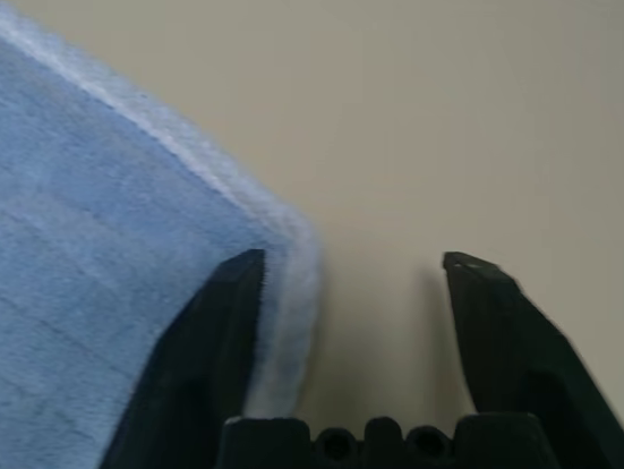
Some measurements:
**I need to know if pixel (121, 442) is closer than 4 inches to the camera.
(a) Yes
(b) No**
a

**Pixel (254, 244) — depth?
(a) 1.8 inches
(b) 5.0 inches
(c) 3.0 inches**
b

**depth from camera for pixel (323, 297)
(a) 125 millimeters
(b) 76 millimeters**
a

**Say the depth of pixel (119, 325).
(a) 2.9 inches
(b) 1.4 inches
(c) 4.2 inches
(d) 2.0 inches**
c

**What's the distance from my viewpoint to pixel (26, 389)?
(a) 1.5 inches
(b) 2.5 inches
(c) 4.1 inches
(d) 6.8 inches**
c

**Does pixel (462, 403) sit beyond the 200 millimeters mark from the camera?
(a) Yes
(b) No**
b

